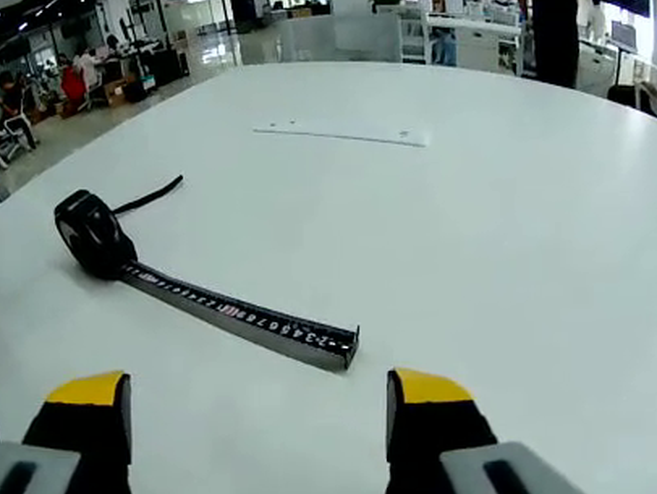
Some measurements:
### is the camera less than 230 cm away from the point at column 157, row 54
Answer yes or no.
No

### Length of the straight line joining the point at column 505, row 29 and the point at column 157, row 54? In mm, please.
Around 4460 mm.

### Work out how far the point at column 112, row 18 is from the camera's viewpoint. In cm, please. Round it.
The camera is 394 cm from the point at column 112, row 18.

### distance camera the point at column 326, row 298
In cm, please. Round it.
About 28 cm.

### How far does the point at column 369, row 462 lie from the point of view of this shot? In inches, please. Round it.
7 in.

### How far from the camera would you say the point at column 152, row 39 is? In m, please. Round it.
Depth: 4.00 m.

